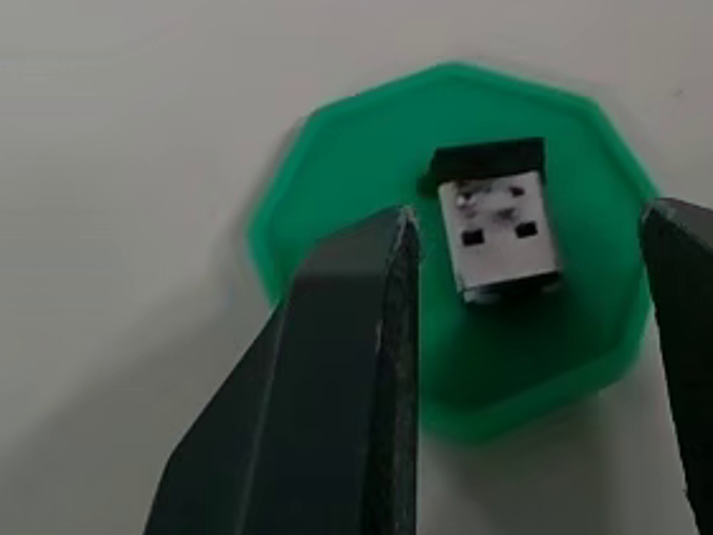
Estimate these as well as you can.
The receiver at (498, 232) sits 11 cm from the camera.
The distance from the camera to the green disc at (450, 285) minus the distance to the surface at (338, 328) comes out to 4 cm.
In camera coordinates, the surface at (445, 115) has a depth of 13 cm.
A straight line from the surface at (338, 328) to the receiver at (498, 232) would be 4 cm long.
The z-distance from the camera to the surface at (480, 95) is 13 cm.
